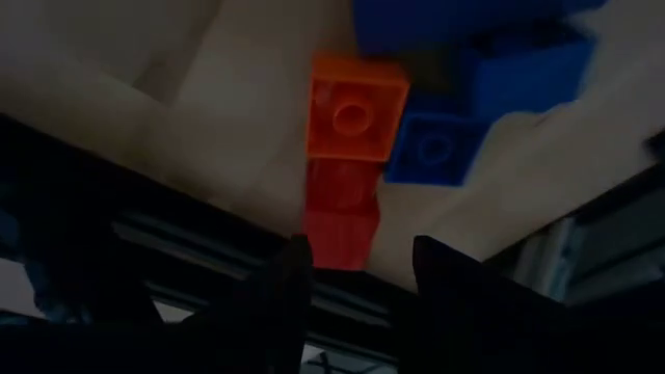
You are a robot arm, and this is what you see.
Question: I need the width of the orange block located at (358,87). Say it as you would aloud.
Answer: three centimetres

Question: Who's farther from the camera here, the red block located at (343,217) or the orange block located at (358,87)?
Answer: the red block

Question: Estimate the distance between the camera and the square blue block located at (521,65). Say it as you would aloud.
Answer: ten centimetres

